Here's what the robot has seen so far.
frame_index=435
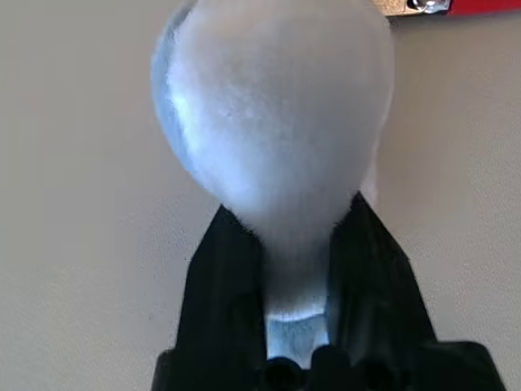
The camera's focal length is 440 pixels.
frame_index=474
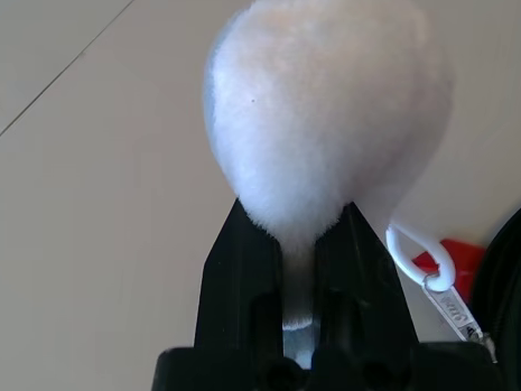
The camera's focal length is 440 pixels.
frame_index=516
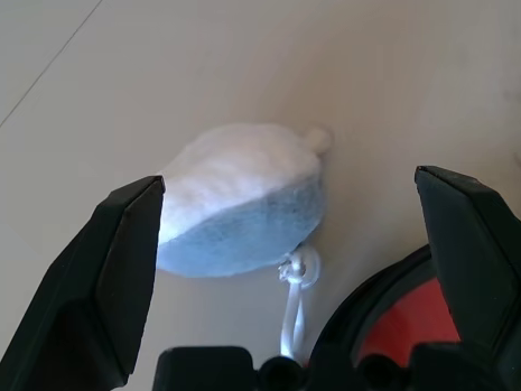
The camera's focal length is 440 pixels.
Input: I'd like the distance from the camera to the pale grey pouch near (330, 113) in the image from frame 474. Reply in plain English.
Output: The camera is separated from the pale grey pouch near (330, 113) in the image from frame 474 by 3.7 inches.
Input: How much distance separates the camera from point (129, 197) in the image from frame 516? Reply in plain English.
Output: Measured from the camera, point (129, 197) in the image from frame 516 is 4.2 inches away.
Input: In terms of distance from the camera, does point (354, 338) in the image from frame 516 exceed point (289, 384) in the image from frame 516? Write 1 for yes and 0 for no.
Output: 1
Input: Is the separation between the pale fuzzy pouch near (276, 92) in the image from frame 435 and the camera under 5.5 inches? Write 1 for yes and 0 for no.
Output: 1
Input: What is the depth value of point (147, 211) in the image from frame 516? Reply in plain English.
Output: Point (147, 211) in the image from frame 516 is at a depth of 4.4 inches.
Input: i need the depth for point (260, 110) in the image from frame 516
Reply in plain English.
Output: The range from the camera to point (260, 110) in the image from frame 516 is 10.8 inches.
